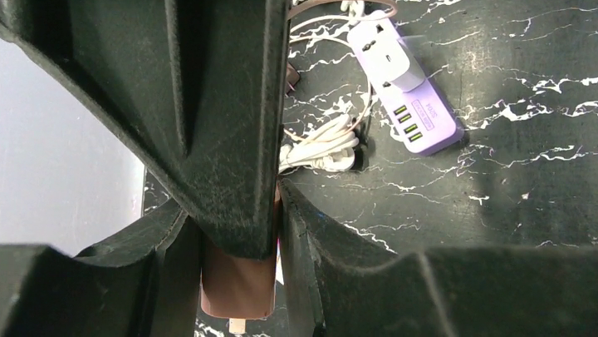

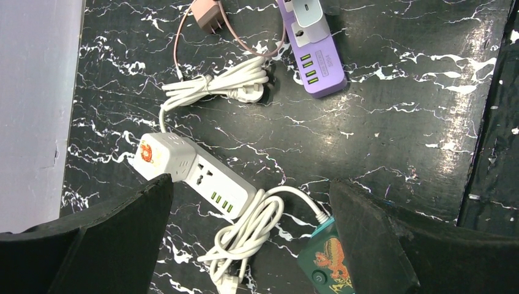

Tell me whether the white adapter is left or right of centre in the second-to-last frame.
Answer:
right
